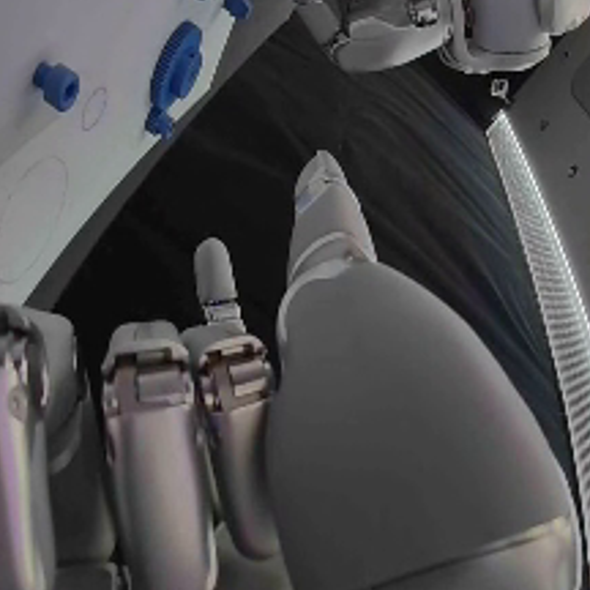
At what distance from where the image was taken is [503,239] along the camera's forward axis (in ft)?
6.505

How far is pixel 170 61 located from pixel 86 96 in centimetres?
8.5

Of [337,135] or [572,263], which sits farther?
[572,263]

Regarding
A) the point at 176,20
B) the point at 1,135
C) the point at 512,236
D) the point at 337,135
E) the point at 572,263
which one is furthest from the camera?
the point at 512,236

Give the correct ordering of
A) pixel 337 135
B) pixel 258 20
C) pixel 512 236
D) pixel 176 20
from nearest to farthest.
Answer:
pixel 176 20
pixel 258 20
pixel 337 135
pixel 512 236

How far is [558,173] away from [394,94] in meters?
1.222

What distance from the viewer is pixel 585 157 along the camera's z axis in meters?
1.829

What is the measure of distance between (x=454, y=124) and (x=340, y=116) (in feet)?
5.111

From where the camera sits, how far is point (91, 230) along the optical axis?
0.915 ft

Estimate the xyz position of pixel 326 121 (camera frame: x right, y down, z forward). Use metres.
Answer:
(0.119, -0.543, 1.364)

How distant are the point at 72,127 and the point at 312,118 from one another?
1.239 m

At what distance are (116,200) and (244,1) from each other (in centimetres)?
18.8

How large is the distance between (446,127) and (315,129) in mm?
1541

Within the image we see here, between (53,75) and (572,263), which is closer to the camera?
(53,75)

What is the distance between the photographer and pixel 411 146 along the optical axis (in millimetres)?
1771

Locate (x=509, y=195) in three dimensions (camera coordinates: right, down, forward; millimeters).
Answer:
(1569, -587, 2361)

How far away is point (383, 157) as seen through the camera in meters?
1.516

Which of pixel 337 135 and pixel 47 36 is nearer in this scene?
pixel 47 36

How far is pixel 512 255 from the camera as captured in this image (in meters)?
1.950

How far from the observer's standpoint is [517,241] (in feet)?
6.951

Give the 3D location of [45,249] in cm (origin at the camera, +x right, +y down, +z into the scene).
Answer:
(-15.7, -2.2, 20.0)

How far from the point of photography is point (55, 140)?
16.1 centimetres

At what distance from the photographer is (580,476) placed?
3.633 feet
